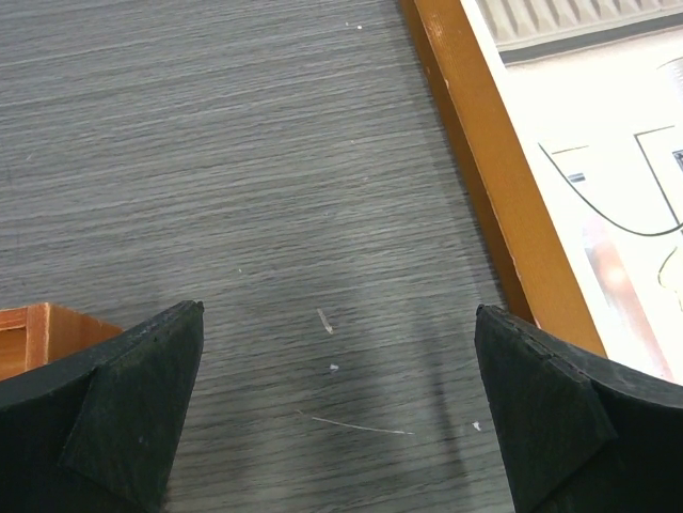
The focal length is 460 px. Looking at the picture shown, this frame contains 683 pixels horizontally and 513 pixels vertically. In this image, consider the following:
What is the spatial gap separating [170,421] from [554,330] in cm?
12.4

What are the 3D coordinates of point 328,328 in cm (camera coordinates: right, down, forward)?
(-0.5, 2.7, 17.6)

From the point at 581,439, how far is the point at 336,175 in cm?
14.1

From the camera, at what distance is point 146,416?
108 mm

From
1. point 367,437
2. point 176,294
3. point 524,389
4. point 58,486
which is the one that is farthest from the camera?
point 176,294

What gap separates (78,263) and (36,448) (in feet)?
0.45

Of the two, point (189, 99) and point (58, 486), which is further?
point (189, 99)

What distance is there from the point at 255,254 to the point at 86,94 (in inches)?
4.64

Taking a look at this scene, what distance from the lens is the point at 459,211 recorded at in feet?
0.62

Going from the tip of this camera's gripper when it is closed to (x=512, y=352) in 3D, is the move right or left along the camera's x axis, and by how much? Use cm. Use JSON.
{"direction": "right", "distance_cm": 4.5}

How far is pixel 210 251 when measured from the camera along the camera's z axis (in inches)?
7.42

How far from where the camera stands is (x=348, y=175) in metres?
0.20

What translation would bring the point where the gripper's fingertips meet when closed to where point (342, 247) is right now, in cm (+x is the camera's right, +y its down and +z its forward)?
(0.1, -2.2, 3.8)

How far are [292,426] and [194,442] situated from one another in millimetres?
36

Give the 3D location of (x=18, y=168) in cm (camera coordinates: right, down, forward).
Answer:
(-14.4, -3.9, 20.5)

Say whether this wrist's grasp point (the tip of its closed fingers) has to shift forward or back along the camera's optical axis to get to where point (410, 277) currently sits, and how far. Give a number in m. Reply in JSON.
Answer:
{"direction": "forward", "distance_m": 0.033}

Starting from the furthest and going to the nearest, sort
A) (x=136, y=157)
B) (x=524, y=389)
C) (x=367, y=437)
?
(x=136, y=157)
(x=367, y=437)
(x=524, y=389)

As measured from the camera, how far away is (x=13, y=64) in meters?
0.23

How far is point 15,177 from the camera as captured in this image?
204 millimetres

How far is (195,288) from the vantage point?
0.603 feet

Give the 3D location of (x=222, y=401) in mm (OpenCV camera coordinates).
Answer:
(-44, 53, 169)

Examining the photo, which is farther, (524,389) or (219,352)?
(219,352)

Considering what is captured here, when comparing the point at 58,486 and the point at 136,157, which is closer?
the point at 58,486

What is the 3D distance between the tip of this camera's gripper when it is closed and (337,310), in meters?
0.03

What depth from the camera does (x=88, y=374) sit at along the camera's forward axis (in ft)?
0.29

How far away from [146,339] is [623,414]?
10.0 centimetres

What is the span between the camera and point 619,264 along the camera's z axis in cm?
17.0
